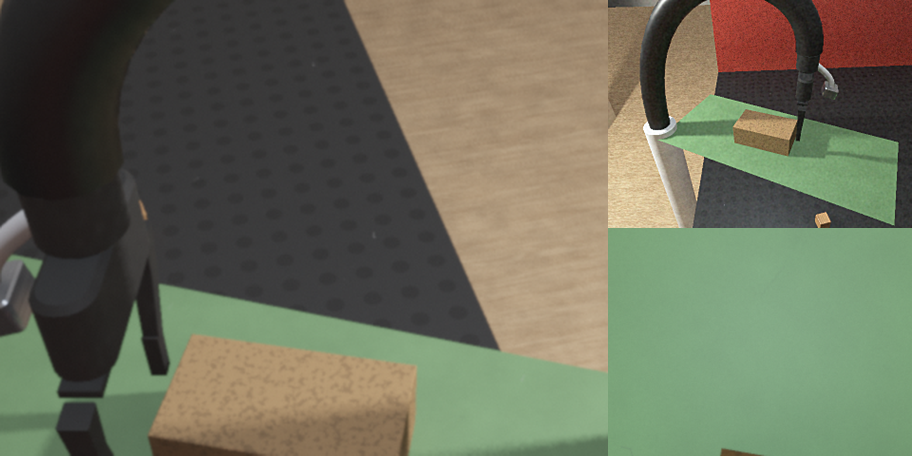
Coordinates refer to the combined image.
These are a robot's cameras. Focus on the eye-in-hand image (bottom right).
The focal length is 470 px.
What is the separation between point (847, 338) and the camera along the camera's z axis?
0.151m

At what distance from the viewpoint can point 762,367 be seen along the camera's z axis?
0.153 metres

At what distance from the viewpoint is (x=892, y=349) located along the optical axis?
0.152 meters

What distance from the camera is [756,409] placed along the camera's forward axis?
155 millimetres

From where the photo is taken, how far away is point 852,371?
153mm

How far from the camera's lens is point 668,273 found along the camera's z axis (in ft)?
0.483
